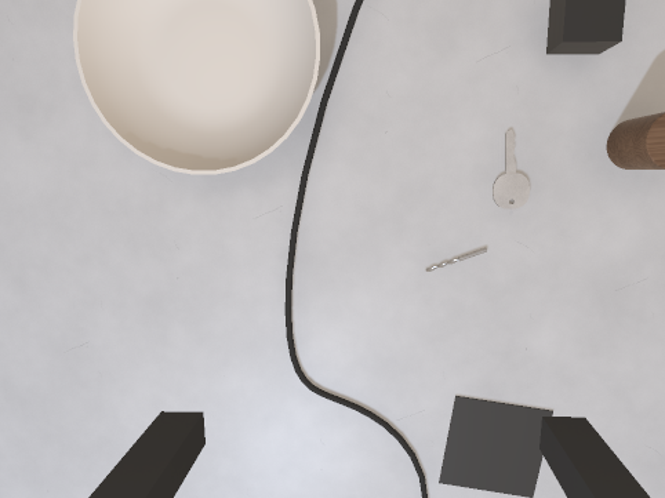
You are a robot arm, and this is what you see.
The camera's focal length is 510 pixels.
**Question:** At what distance from the camera does the block at x=587, y=15 appear? Measure in cm. Roughly is fine. Spell it out.
**Answer:** thirty-four centimetres

**Question:** What depth does the camera see the tile at x=493, y=447 at? Measure in cm. Roughly is fine. Spell it out.
**Answer:** forty-three centimetres

**Question:** Let me know whether the key at x=511, y=180 is farther from the camera than 90 centimetres. (Y/N)
**Answer:** N

**Question:** As seen in the photo, which lies farther from the camera: the cylinder at x=658, y=141 or the bowl at x=197, y=51?
**Answer:** the bowl

**Question:** Can you measure the bowl at x=197, y=51 to the cylinder at x=658, y=141? Measure in cm. Roughly is fine. Spell it out.
**Answer:** thirty-three centimetres

